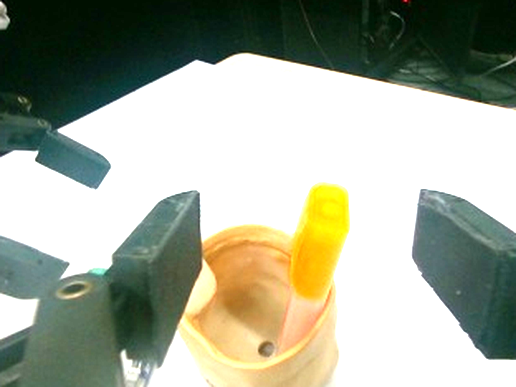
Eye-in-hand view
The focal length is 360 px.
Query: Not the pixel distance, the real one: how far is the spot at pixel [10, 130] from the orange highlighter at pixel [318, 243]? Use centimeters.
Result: 19 centimetres
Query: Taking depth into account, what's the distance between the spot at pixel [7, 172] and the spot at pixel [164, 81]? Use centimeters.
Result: 24 centimetres
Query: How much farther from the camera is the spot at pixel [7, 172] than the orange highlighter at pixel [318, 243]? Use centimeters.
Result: 30 centimetres
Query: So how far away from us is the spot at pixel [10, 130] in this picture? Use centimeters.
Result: 21 centimetres
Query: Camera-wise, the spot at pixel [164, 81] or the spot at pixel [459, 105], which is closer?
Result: the spot at pixel [459, 105]
